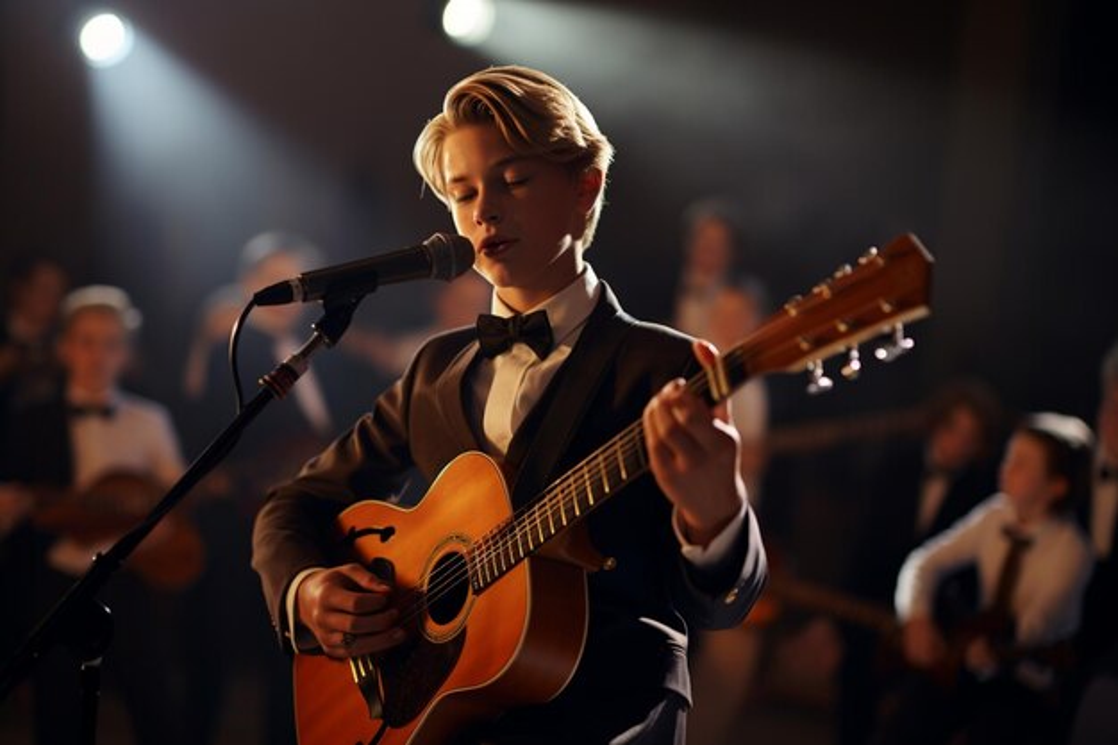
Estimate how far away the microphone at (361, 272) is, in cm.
220.7
